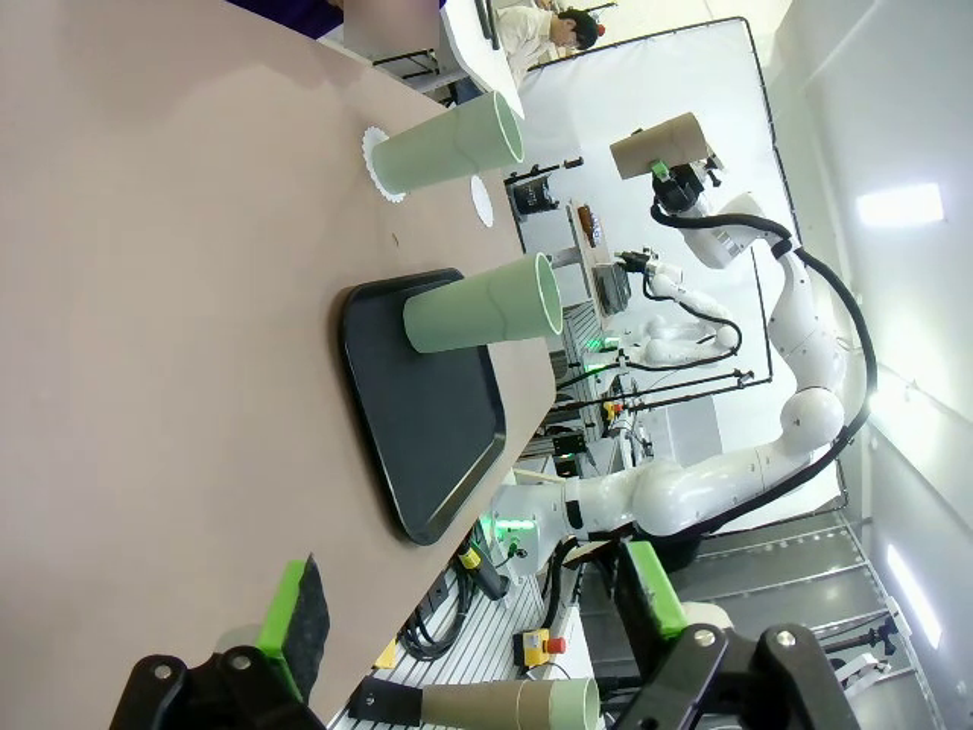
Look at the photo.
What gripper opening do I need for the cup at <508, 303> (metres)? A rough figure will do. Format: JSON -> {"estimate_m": 0.07}
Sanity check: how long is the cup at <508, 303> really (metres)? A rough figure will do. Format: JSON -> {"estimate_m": 0.17}
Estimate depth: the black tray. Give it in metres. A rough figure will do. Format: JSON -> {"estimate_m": 0.61}
